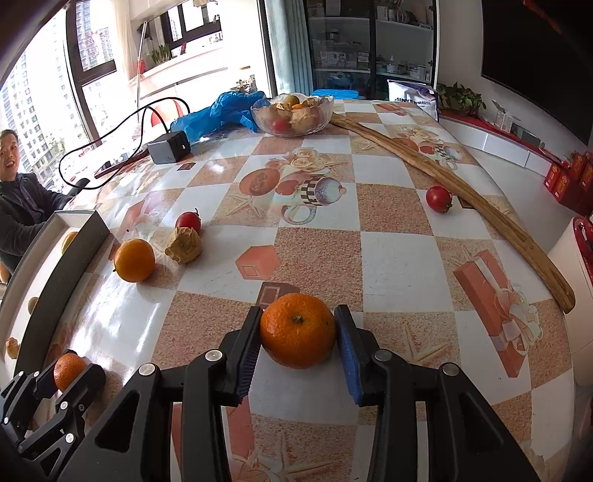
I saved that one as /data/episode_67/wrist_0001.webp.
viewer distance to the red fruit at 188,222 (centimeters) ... 16.6
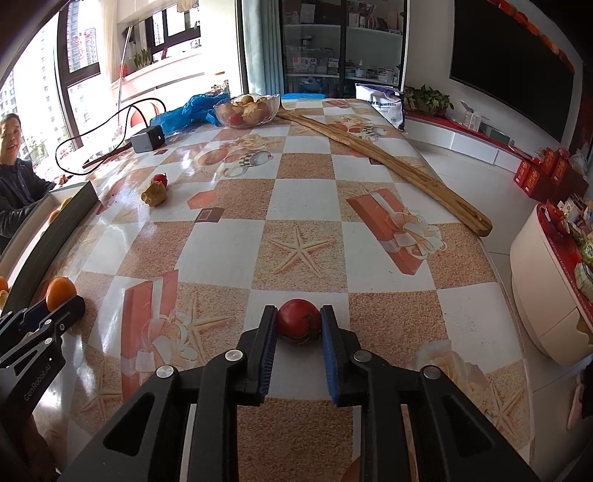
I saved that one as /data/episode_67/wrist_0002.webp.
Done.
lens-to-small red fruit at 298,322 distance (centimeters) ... 10.8
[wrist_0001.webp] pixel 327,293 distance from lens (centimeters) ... 13.5
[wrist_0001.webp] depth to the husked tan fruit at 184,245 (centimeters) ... 14.5
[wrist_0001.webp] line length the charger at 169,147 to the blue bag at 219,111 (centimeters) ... 10.9
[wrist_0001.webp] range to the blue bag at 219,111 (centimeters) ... 31.4
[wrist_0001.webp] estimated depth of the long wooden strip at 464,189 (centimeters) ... 17.7
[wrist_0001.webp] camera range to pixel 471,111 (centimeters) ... 118.2
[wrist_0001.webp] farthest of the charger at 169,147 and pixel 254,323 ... charger at 169,147
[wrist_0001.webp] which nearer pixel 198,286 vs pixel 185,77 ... pixel 198,286
